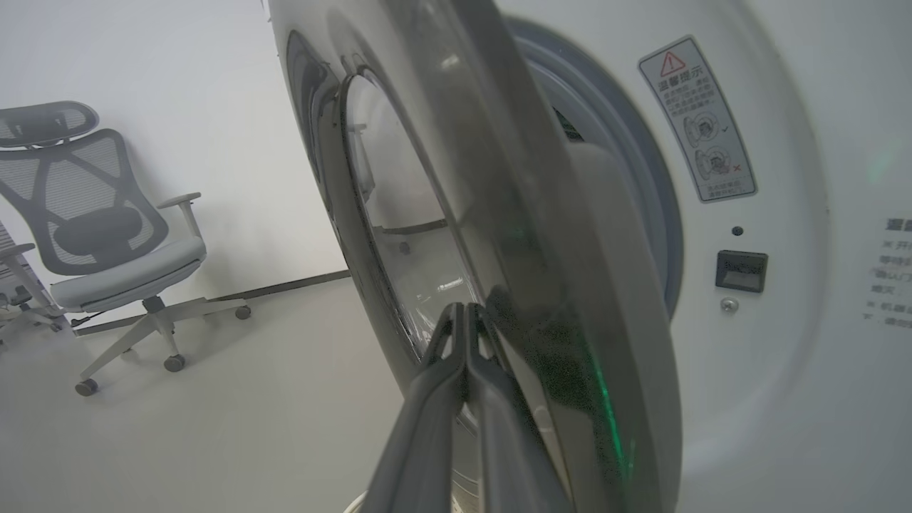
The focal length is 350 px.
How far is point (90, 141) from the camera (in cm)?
130.3
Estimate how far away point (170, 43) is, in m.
1.27
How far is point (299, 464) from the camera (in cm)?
68.9
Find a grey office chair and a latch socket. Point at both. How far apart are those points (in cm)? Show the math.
Grey office chair: pixel (107, 235), depth ≈ 135.8 cm
Latch socket: pixel (741, 271), depth ≈ 17.5 cm
Offset in the image plane ≈ 156.0 cm
Depth offset = 135.8 − 17.5 = 118.3 cm
Total distance = √(offset in the image plane² + depth offset²) = √(156.0² + 118.3²) = 195.8 cm
